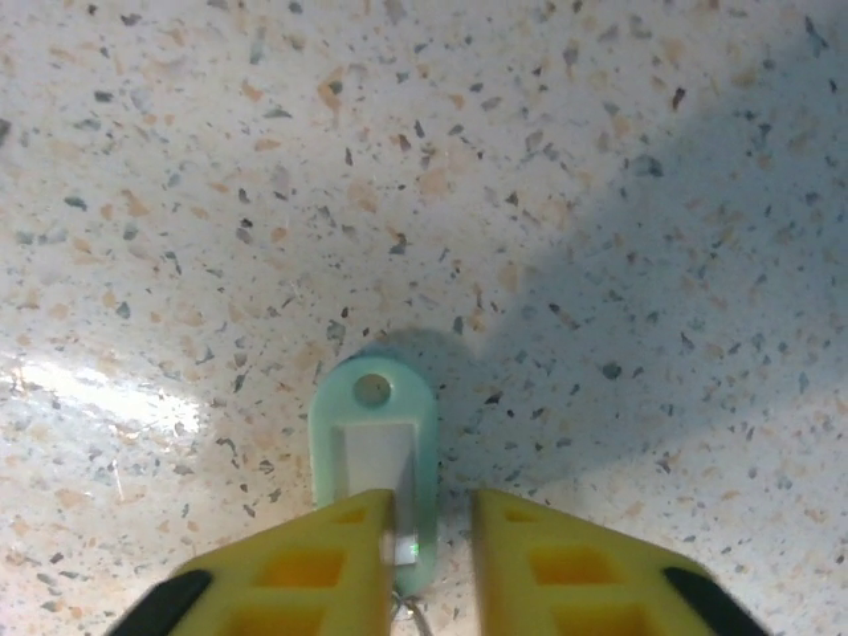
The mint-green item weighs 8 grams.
Query: Which way should the end effector shift to line up with the mint-green key tag @ (375,437), left or right?
Result: left
Query: tcp to the mint-green key tag @ (375,437) along the approach axis, how far
Result: about 0.5 centimeters
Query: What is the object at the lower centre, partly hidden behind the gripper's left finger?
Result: It is a plastic key tag.
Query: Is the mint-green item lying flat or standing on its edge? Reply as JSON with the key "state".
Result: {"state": "lying flat"}
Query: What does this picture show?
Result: A mint-green key tag with a white label lies on a speckled surface, with the yellow fingers of a gripper reaching in from the bottom.
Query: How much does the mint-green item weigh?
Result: 8 grams
